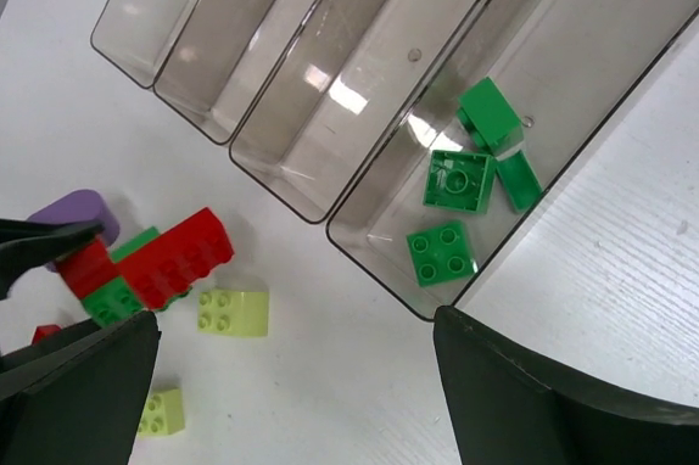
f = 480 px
For the green brick seen at (x=440, y=250) to have a larger x coordinate than the thin green lego seen at (x=229, y=313), which way must the x-axis increase across the image: left or right?
(A) right
(B) left
=> A
If the robot turned its wrist camera as little as possible so that the red plastic two-by-four lego brick seen at (x=161, y=270) just slipped out of view, would it turn left or right?
(A) left
(B) right
=> B
The gripper is over the thin green lego seen at (x=229, y=313) and must go to the green brick seen at (x=440, y=250). Which way across the image should it move, left or right?
(A) right
(B) left
=> A
